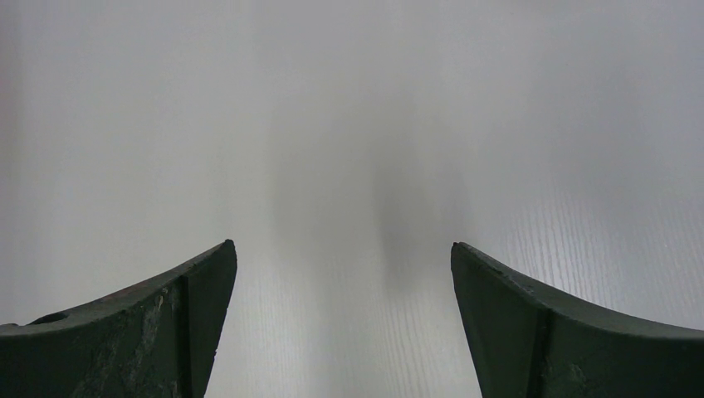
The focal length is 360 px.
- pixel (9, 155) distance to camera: 44.5 cm.
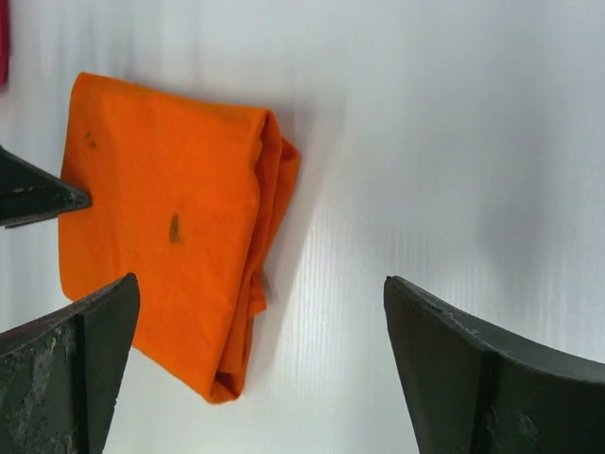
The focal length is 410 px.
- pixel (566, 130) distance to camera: 19.0 cm.
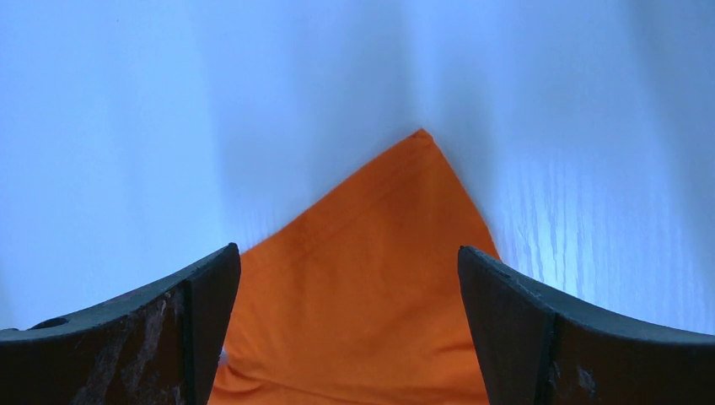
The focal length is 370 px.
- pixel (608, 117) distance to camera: 16.9 cm.
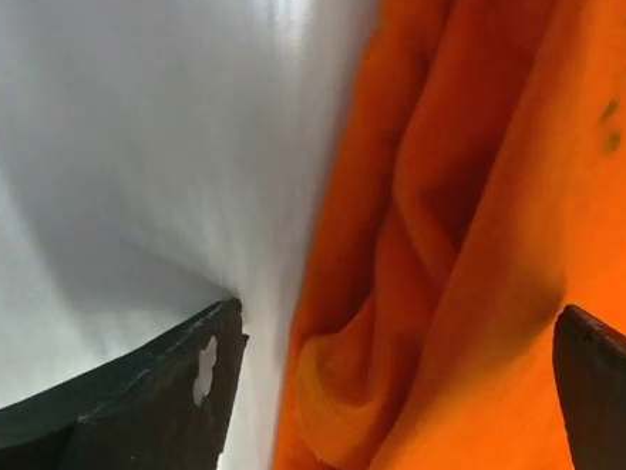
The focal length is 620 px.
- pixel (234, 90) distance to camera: 12.5 cm.
